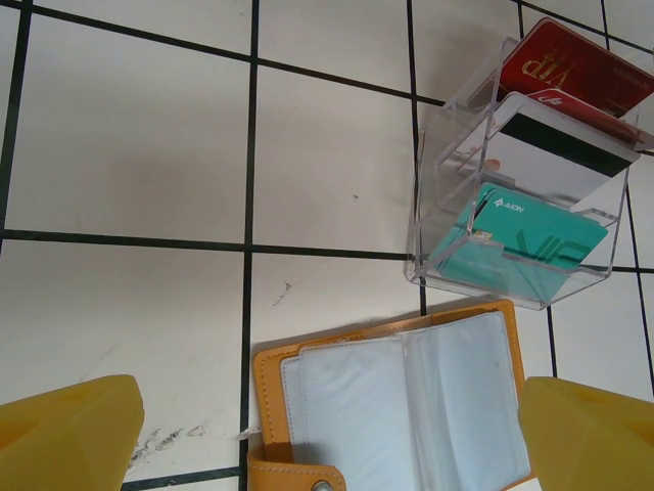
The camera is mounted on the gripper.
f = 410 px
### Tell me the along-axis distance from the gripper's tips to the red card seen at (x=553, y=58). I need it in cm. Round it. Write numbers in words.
Fifteen centimetres.

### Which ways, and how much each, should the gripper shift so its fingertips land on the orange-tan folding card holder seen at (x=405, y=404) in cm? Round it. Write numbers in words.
Right four centimetres; down nine centimetres; forward eight centimetres.

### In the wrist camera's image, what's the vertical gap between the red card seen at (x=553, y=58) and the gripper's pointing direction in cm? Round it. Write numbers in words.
Up seven centimetres.

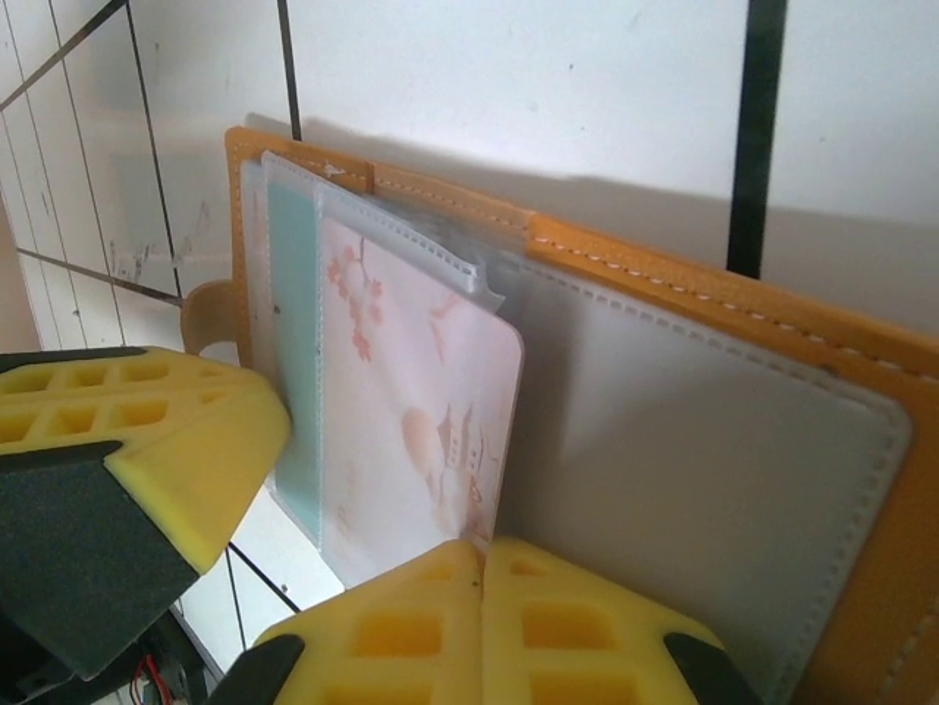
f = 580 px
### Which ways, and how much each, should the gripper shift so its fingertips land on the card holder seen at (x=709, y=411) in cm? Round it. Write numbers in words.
Right three centimetres; up four centimetres; back one centimetre.

